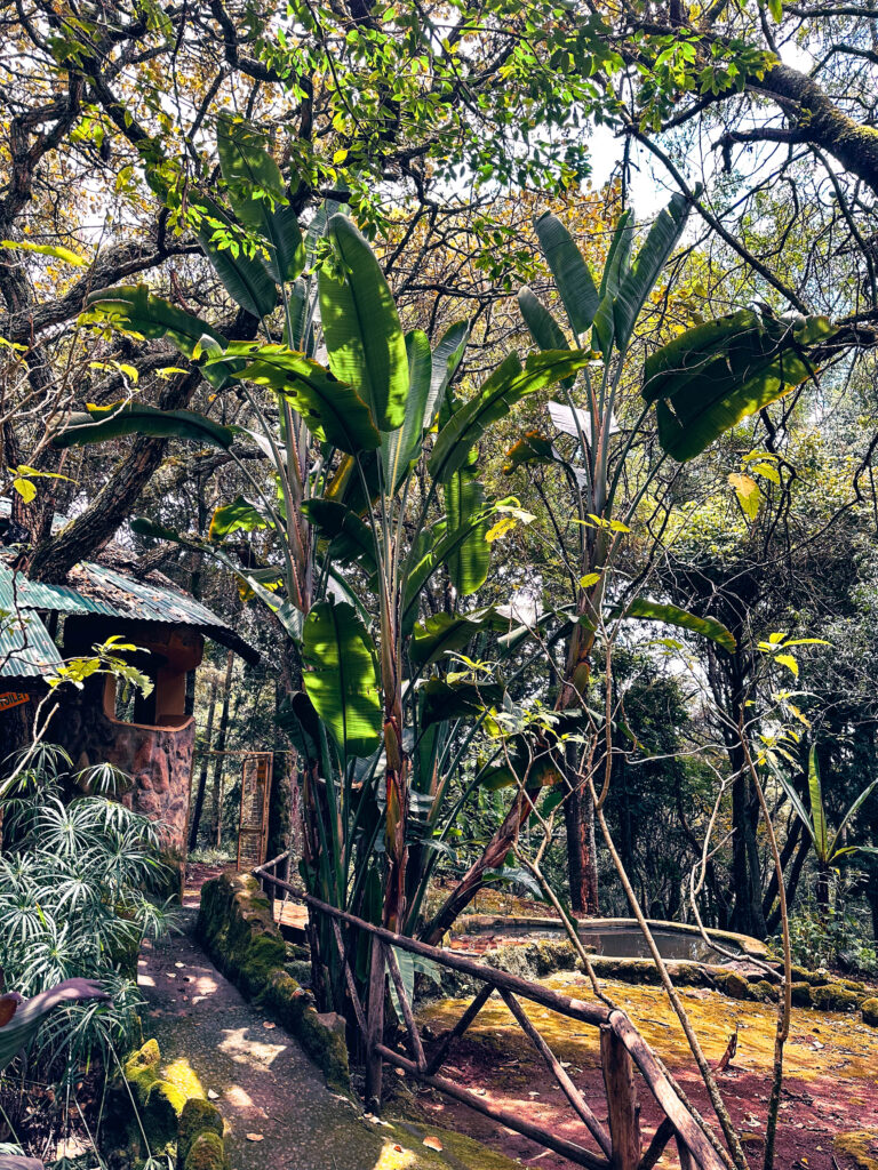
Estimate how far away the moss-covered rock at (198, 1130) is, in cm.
369.1
